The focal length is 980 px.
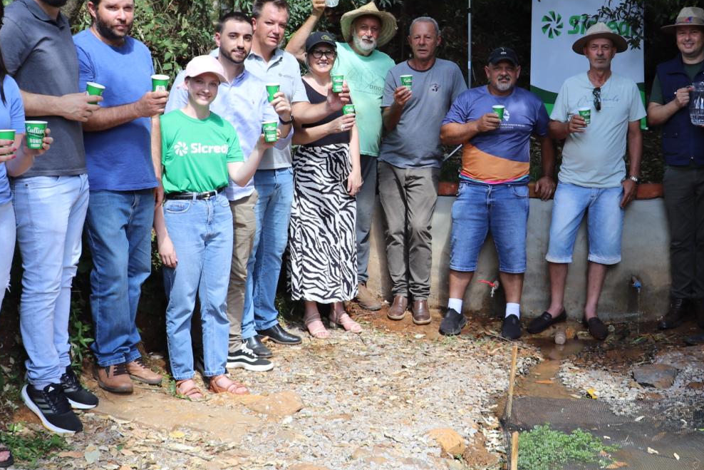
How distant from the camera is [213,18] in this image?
26.9 feet

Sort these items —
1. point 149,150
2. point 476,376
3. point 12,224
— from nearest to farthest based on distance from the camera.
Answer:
1. point 12,224
2. point 149,150
3. point 476,376

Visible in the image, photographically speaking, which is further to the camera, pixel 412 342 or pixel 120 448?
pixel 412 342

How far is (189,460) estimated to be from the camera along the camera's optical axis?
4612mm

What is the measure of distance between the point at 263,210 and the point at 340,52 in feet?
4.47

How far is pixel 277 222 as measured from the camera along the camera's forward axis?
609 cm

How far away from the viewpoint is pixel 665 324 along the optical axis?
260 inches

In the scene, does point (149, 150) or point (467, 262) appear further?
point (467, 262)

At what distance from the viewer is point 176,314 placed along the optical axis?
5.33 m

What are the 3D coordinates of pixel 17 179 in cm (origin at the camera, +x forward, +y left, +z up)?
(460, 147, 25)

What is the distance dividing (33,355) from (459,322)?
9.89 feet

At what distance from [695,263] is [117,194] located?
3.80m

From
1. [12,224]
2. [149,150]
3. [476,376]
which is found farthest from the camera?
[476,376]

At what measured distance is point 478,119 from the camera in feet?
21.7

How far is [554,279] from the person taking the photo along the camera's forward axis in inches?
268

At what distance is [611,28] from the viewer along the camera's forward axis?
750 cm

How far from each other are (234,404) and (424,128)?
95.0 inches

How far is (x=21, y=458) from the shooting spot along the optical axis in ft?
14.8

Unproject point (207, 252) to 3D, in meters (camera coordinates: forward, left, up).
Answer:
(5.34, 0.75, -0.08)

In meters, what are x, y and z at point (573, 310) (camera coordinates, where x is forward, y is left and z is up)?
(7.15, -1.63, -0.56)

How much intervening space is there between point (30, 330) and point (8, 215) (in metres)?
0.76

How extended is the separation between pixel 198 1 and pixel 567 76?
3.08 m

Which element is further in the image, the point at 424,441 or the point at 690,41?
the point at 690,41
